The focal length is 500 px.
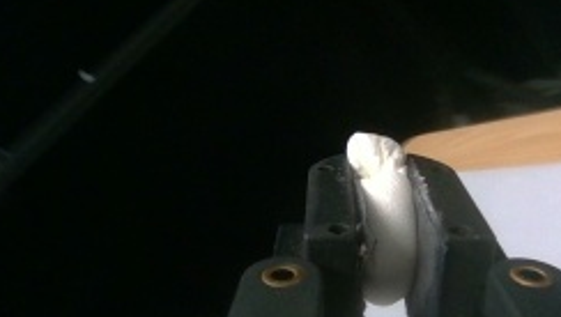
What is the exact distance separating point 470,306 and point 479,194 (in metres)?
0.390

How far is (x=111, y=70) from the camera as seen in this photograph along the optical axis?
722 mm

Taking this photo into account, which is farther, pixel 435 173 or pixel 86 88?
pixel 86 88

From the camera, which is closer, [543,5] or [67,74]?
[67,74]

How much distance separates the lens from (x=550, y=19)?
1.300 meters

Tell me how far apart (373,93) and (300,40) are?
0.175 m

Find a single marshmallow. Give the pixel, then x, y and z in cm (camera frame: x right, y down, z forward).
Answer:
(385, 219), at (2.0, 1.1, 9.2)

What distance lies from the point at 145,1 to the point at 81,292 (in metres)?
0.439

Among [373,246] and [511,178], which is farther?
[511,178]

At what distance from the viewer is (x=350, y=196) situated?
3.63 inches

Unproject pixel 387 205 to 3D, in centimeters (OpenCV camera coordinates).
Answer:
(2.1, 0.9, 9.4)

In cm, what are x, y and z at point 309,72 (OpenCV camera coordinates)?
(5.1, -14.5, 84.8)

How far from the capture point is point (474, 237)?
74 mm

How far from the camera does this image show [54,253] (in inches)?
27.09

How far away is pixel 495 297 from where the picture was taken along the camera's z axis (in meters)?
0.065

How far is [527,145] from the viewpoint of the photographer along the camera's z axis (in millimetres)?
463

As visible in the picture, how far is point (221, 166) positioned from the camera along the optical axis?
775 millimetres

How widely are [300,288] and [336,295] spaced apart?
0.047 ft
